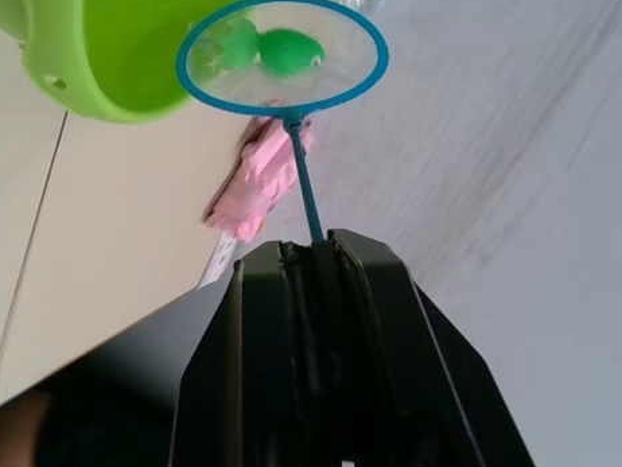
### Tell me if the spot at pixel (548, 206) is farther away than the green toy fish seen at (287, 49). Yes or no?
yes

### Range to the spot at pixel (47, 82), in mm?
about 171 mm

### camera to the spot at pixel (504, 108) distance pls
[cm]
about 66.2 cm

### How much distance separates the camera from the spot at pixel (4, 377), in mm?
about 381 mm

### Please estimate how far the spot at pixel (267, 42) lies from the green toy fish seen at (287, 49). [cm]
about 0.8 cm

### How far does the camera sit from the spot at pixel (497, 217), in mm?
about 696 mm

